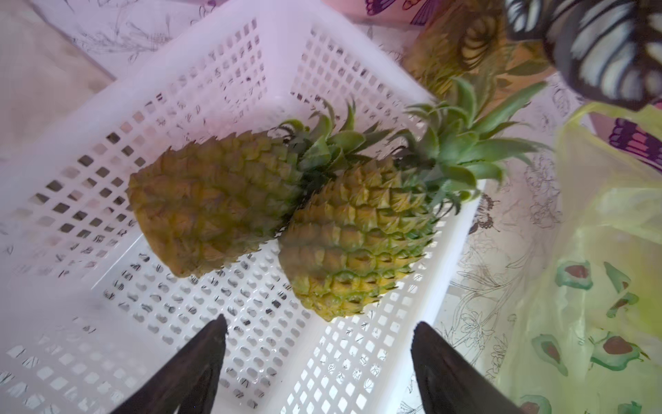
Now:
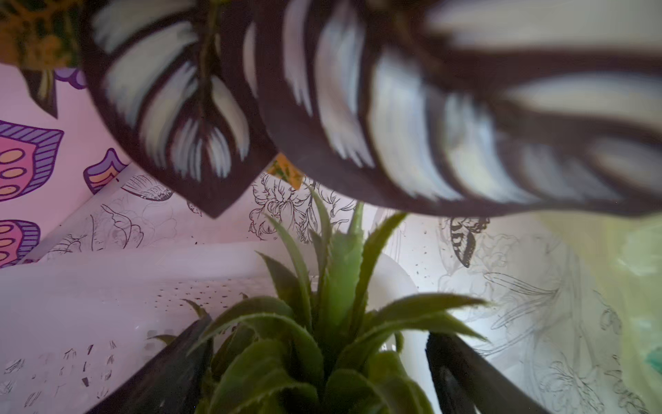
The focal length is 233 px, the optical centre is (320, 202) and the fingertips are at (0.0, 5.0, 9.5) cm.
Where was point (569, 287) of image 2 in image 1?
[506, 289]
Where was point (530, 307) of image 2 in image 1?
[482, 281]
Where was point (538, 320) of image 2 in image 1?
[481, 289]
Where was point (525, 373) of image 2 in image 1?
[458, 304]
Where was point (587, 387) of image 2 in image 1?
[482, 335]
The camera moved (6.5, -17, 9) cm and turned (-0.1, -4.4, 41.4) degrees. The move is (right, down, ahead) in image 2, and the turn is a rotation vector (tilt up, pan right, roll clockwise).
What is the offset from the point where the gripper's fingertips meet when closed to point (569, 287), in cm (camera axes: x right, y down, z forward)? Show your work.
In image 1: (506, 289)
Lens distortion: small
Corrected for the turn = (506, 289) rotated by (0.1, 4.4, -41.4) degrees = (548, 133)
Parallax in y = 133 - 287 = -154 px
Pixels from centre = 133 - 202 = -69 px
Depth = (focal length * move down - pixels from centre * move ahead) / parallax = (233 * (-17) - (-69) * 9) / (-154) = (-3961 - (-621)) / (-154) = -3340 / (-154) = 21.7 cm
Right of the camera ~ 23.4 cm
Down from the camera ~ 7.4 cm
From the fingertips = (right, down, depth) - fingertips = (23.4, 7.4, 21.7) - (0.0, 5.0, 9.5) = (23.4, 2.4, 12.2) cm
Between the fingers? no
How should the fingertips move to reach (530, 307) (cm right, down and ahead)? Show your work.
In image 1: (482, 281)
Lens distortion: small
Corrected for the turn = (482, 281) rotated by (0.1, 4.4, -41.4) degrees = (522, 144)
Parallax in y = 144 - 307 = -163 px
Pixels from centre = 144 - 202 = -58 px
Depth = (focal length * move down - pixels from centre * move ahead) / parallax = (233 * (-17) - (-58) * 9) / (-163) = (-3961 - (-522)) / (-163) = -3439 / (-163) = 21.1 cm
Right of the camera ~ 19.2 cm
Down from the camera ~ 8.9 cm
From the fingertips = (right, down, depth) - fingertips = (19.2, 8.9, 21.1) - (0.0, 5.0, 9.5) = (19.2, 3.9, 11.6) cm
Between the fingers? no
